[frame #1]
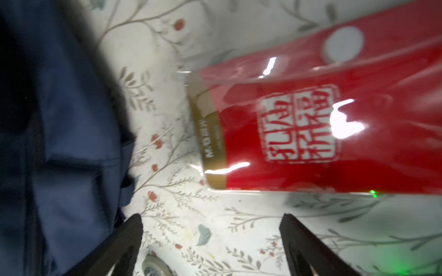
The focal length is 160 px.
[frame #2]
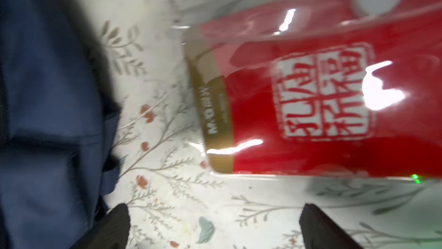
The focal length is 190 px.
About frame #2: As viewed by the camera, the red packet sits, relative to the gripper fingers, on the right.
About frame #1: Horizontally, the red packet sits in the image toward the right.
